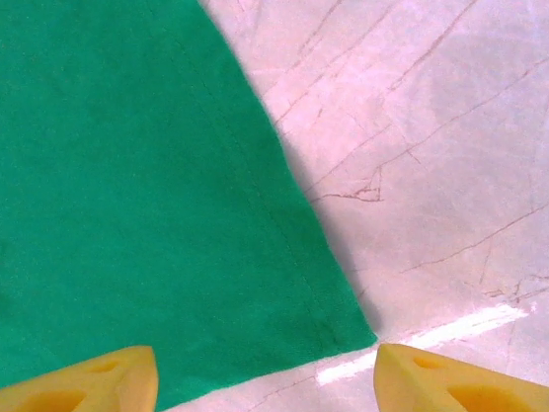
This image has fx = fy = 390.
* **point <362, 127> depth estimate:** 113 millimetres
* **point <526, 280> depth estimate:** 105 millimetres
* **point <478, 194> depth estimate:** 105 millimetres
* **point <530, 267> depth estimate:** 104 millimetres
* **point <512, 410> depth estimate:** 66 millimetres
